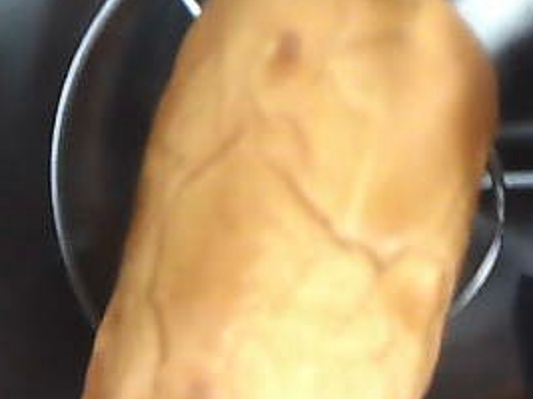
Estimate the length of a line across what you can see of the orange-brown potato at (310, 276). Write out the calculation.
Physical span ≈ 4.3 cm
Edges: (130, 228), (450, 314)
Apparent span = √((450 - 130)² + (314 - 228)²) = 331 px
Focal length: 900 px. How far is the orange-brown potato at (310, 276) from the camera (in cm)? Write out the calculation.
Depth = focal length × physical span / apparent span = 900 × 4.3 / 331 = 11.7 cm
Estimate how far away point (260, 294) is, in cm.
11.0
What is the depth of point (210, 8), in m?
0.12
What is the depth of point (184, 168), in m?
0.12
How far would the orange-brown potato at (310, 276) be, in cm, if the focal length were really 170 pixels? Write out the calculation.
Depth = focal length × physical span / apparent span = 170 × 4.3 / 331 = 2.2 cm
